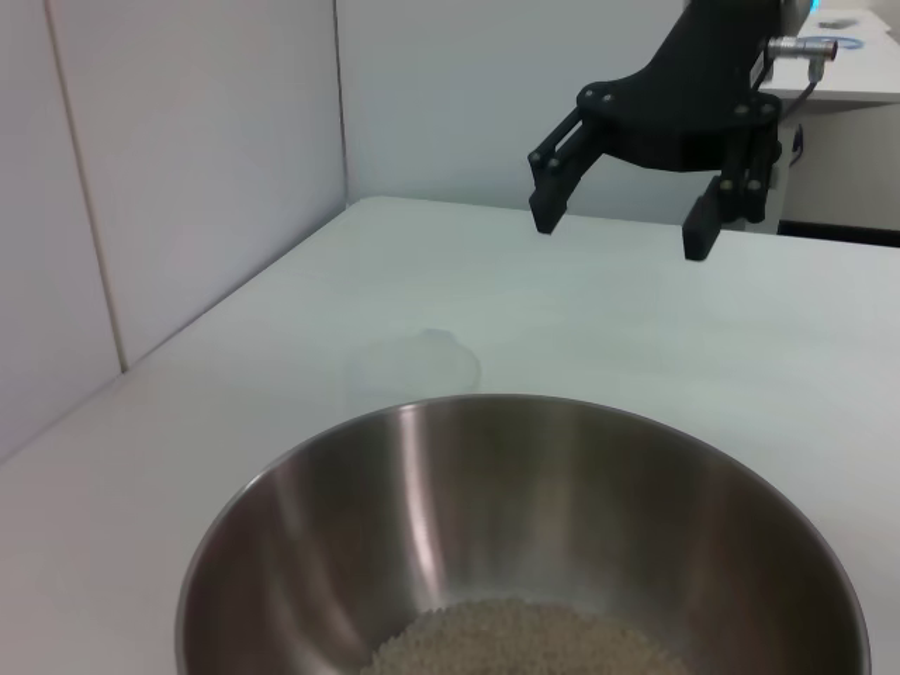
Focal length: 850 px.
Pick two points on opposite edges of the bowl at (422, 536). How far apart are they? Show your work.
True size ≈ 21.8 cm
Edge pixels: (204, 535), (820, 535)
Size in pixels = 820 - 204 = 616 px
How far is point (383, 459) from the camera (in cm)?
37.3
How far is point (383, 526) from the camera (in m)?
0.375
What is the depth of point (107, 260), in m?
0.560
